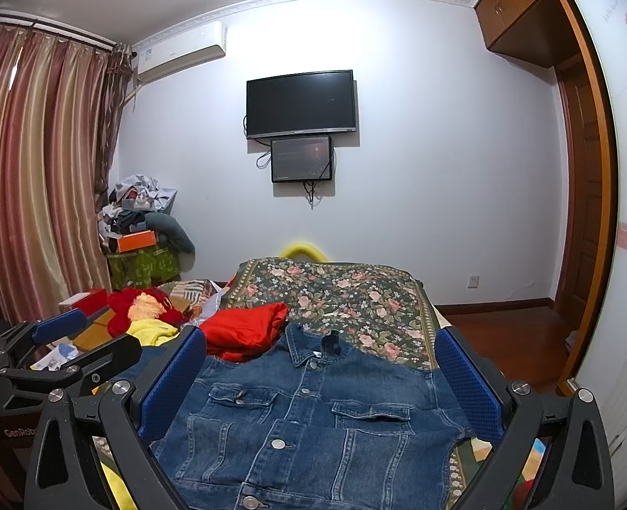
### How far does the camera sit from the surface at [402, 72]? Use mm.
Around 1461 mm

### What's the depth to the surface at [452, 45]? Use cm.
Around 133.0 cm

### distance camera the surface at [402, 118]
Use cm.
Around 155.1 cm

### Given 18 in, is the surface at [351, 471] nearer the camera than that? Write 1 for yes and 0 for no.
1

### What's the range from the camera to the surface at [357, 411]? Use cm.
Around 38.3 cm

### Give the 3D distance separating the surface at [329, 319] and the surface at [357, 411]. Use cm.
Around 35.4 cm

